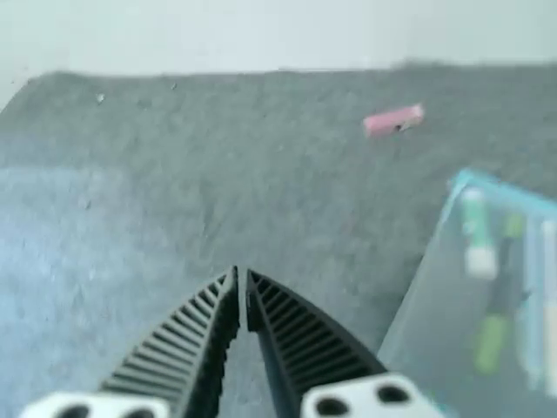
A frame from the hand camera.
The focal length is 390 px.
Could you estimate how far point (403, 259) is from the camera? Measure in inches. 13.1 in from the camera.
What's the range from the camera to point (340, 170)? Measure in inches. I'd estimate 15.1 in.
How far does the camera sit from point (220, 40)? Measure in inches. Around 21.3 in.
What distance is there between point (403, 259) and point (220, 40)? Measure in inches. Somewhere around 15.4 in.
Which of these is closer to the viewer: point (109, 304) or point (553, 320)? Point (553, 320), by the look of it.
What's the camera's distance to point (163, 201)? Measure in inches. 15.5 in.
